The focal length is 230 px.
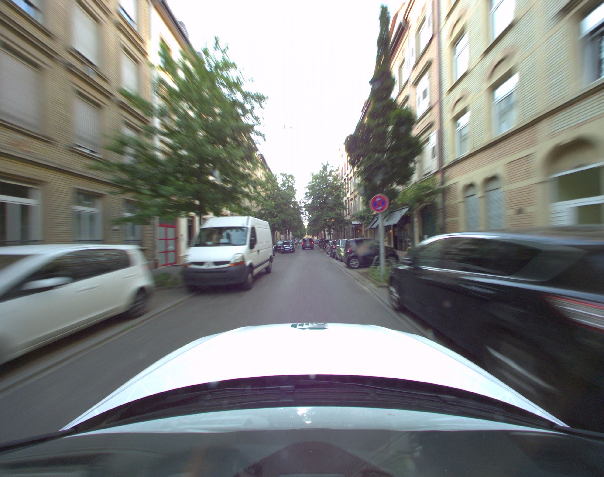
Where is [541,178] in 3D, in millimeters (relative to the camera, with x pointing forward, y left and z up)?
(6393, -6646, 1630)

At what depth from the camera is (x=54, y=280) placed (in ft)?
9.81

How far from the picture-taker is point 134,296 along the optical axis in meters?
4.54

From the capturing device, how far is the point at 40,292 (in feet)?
9.62

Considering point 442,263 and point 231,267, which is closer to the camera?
point 442,263

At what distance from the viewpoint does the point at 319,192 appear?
93.3ft

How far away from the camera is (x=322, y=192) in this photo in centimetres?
2863

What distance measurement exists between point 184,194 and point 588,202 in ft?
37.0

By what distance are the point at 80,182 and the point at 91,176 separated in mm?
450

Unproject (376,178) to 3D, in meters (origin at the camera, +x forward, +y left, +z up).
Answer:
(7.96, -2.48, 2.03)

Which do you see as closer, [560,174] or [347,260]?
[560,174]

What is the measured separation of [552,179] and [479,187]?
2.31 m

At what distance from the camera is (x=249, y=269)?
7002 millimetres

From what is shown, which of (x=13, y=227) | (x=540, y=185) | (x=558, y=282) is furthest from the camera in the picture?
(x=13, y=227)

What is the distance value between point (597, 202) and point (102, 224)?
51.8 ft

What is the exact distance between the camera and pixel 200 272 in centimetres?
638

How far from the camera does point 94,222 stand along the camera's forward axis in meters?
9.39

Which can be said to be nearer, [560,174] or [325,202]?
[560,174]

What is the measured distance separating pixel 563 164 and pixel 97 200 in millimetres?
15759

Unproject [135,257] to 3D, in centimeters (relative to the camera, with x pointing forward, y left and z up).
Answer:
(481, 363, -43)

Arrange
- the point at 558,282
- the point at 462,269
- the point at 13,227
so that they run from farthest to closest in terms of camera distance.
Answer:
the point at 13,227, the point at 462,269, the point at 558,282

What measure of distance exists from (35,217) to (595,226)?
13257 mm

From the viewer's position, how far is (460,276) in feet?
8.94
